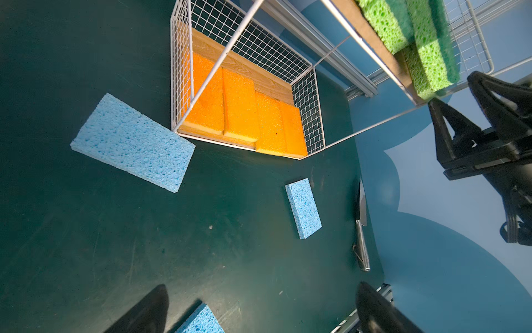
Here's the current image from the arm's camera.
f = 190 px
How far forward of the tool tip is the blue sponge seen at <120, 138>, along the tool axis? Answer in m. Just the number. 0.161
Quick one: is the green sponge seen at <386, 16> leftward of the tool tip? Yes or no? No.
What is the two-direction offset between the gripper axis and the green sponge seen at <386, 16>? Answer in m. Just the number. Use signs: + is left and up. -0.098, 0.128
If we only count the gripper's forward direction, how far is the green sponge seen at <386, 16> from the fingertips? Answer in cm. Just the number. 12.3
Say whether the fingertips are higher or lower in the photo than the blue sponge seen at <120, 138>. Lower.
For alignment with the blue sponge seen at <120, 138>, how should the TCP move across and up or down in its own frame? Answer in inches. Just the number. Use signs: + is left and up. 6.8, 1.0
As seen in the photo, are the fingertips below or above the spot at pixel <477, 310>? Above.
